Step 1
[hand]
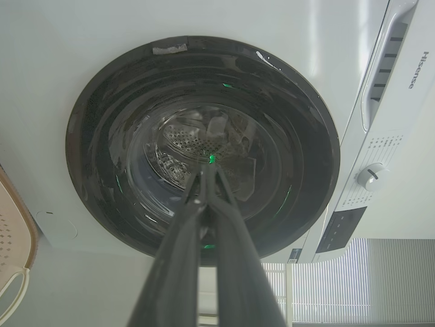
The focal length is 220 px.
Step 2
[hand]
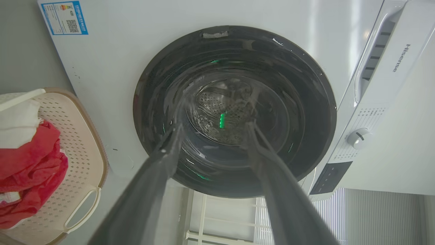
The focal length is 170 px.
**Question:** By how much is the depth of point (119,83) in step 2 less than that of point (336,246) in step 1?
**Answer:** 169 mm

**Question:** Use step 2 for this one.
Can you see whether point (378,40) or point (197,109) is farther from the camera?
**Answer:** Point (197,109)

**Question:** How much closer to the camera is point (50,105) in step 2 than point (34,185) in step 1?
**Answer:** 147 mm

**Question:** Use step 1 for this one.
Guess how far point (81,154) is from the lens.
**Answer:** ~403 mm

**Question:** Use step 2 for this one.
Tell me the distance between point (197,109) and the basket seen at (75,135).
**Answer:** ~327 mm

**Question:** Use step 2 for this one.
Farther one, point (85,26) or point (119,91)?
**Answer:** Point (119,91)

